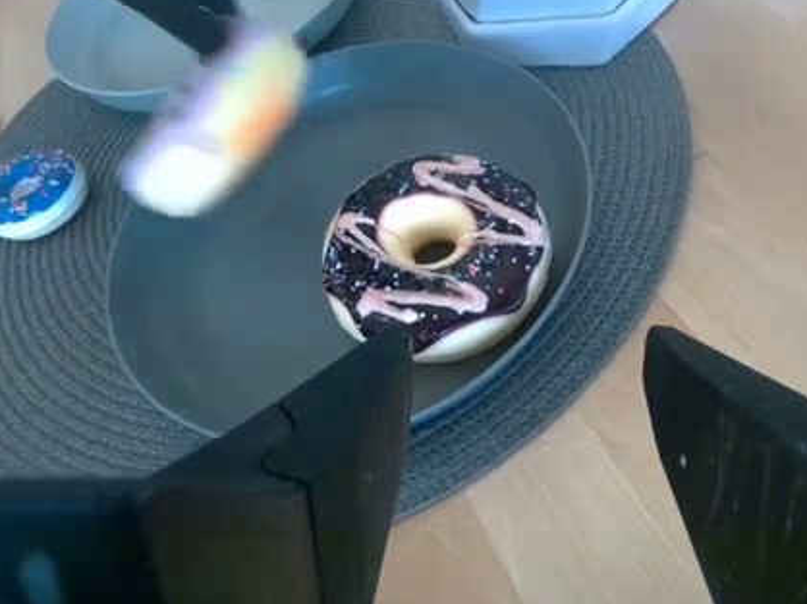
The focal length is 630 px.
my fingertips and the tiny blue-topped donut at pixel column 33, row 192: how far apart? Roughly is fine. 12 in
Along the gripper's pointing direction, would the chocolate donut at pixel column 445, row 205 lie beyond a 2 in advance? yes
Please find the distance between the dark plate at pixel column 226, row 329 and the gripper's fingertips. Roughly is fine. 7 in
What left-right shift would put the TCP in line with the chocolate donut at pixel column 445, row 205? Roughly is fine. left: 1 in
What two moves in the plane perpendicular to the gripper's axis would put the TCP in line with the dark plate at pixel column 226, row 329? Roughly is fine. left: 4 in, then down: 2 in
